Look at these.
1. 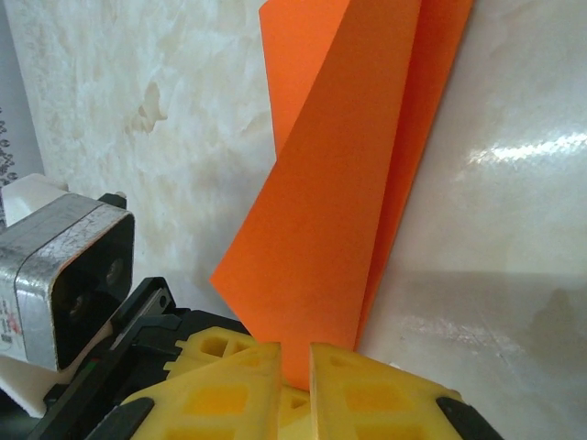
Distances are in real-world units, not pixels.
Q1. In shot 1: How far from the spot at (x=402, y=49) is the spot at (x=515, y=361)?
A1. I'd say 8 centimetres.

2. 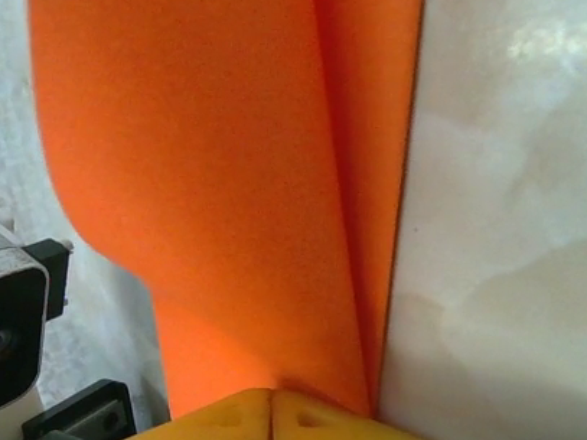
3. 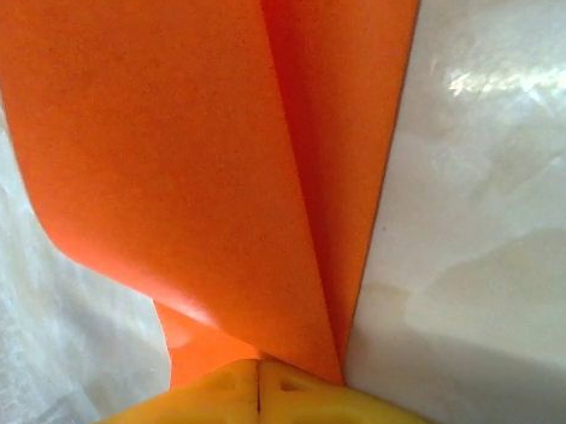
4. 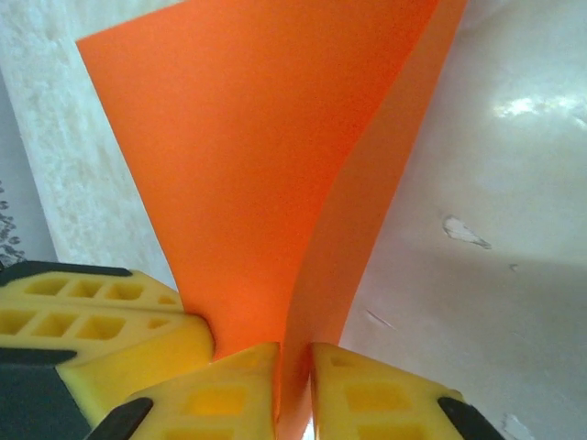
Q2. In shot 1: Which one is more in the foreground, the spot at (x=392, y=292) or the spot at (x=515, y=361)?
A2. The nearer one is the spot at (x=515, y=361).

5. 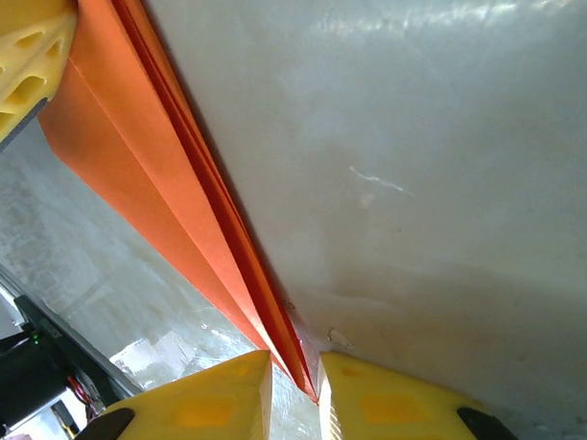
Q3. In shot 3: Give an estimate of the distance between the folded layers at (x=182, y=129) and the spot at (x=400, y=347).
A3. Roughly 5 centimetres in a straight line.

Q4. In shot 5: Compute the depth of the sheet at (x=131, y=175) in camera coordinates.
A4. Depth: 11 centimetres.

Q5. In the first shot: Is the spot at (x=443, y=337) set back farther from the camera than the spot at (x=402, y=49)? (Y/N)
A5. Y.

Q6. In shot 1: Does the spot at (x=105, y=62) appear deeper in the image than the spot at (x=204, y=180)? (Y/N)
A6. Y.

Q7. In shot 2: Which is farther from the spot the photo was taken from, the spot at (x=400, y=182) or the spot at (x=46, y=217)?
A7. That would be the spot at (x=46, y=217).

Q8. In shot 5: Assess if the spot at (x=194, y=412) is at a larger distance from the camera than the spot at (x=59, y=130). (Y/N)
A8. N.

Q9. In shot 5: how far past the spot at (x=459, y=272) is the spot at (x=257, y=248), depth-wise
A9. By about 3 centimetres.

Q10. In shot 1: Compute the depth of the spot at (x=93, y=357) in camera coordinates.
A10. 14 centimetres.

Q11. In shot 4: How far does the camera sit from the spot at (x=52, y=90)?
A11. Around 33 centimetres.

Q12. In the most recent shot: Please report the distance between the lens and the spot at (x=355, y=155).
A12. Depth: 6 centimetres.

